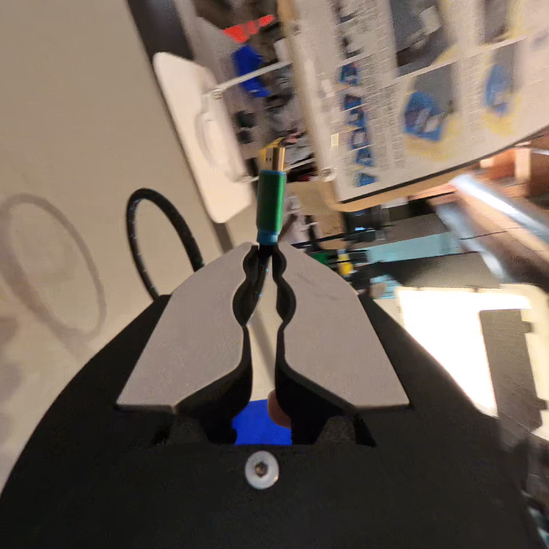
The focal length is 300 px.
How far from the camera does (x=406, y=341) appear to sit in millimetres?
81

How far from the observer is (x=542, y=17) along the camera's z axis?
1.395 ft

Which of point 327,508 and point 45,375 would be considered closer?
point 327,508

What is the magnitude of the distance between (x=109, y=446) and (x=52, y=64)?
0.303 meters

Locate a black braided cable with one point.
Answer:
[260,279]

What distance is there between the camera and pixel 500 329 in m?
0.381

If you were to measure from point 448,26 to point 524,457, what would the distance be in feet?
1.951

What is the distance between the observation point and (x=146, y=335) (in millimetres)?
81

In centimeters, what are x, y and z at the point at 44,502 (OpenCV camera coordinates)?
(-3.9, 3.8, 5.0)

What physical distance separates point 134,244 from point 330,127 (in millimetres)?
332

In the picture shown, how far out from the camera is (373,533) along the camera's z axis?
44 millimetres

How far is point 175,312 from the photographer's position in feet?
0.289

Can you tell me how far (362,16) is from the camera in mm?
380

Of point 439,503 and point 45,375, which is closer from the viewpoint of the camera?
point 439,503

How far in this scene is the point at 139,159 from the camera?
30.2cm

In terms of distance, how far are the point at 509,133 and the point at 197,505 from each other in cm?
61.5

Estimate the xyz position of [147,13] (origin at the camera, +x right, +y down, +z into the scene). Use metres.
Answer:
(-0.157, -0.322, 0.349)
